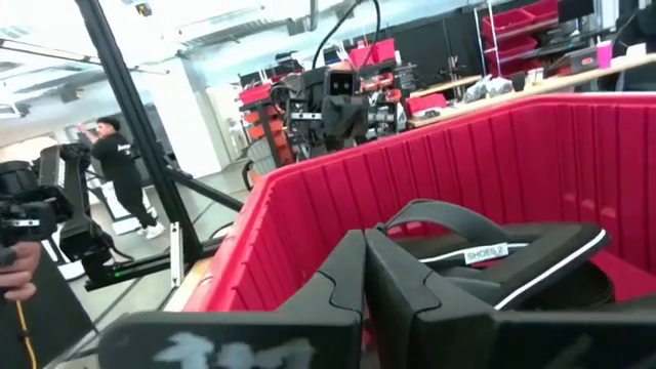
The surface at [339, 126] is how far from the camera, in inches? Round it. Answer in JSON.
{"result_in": 20}
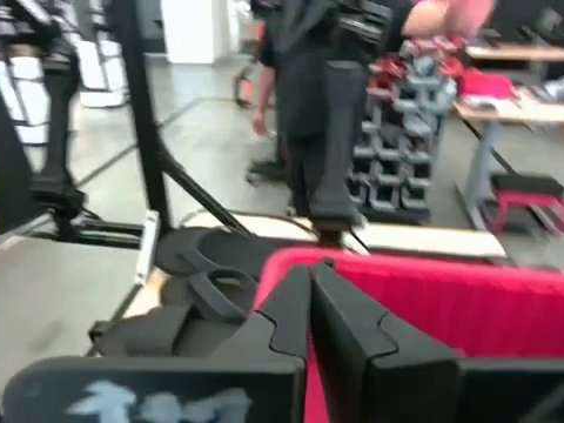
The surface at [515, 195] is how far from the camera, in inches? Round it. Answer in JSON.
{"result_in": 99}
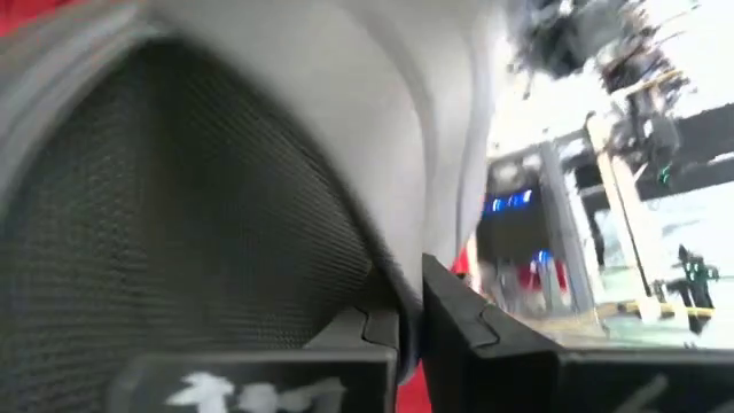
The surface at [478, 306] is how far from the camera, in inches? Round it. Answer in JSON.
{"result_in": 3}
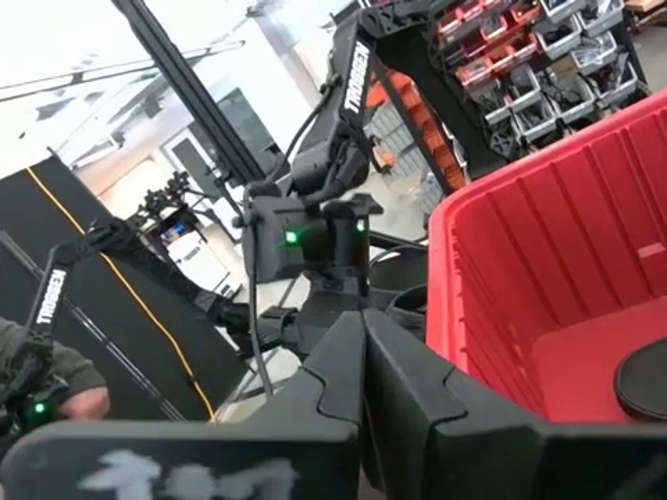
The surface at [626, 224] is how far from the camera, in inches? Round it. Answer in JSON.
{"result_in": 17}
